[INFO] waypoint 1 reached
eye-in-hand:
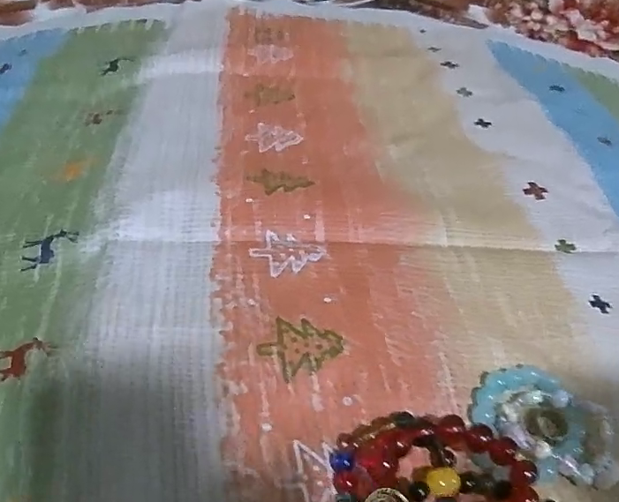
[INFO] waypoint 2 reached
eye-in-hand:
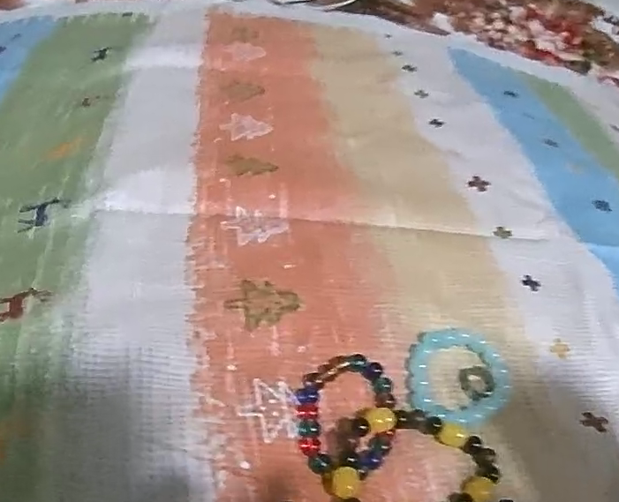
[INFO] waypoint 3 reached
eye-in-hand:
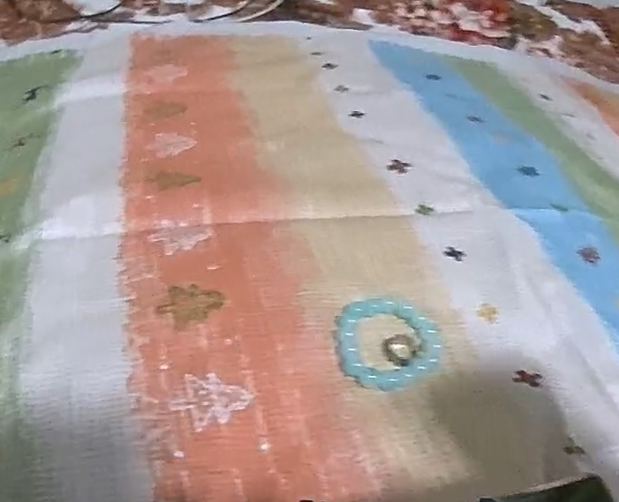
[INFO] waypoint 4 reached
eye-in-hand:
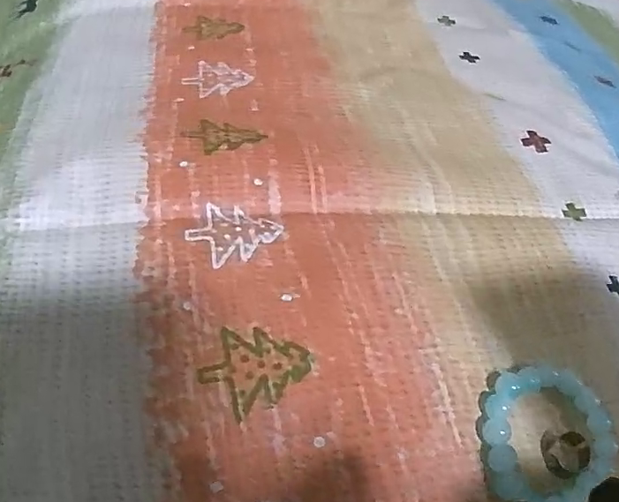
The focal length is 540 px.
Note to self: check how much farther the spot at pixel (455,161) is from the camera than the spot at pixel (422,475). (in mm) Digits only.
123
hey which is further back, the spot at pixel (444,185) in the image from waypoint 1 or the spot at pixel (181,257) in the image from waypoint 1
spot at pixel (444,185) in the image from waypoint 1
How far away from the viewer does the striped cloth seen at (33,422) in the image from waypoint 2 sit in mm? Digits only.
226
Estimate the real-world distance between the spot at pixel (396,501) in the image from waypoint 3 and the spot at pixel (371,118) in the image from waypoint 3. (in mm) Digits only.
410
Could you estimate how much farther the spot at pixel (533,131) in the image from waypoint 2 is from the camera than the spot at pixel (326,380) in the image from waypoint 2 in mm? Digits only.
305
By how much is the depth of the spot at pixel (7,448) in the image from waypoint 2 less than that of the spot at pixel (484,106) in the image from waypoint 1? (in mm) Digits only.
293
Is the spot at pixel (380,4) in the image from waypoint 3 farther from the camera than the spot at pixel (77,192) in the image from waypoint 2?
yes
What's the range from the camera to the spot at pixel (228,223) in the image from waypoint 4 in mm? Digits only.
245
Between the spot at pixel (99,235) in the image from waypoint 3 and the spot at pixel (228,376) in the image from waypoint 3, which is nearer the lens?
spot at pixel (228,376) in the image from waypoint 3
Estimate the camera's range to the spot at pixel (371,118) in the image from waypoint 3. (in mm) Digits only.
556
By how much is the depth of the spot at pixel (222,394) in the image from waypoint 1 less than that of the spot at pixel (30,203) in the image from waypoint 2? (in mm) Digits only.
100
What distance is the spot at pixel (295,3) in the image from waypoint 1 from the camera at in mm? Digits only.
656
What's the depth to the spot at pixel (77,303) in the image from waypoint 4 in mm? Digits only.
207
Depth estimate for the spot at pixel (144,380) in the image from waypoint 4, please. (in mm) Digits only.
189
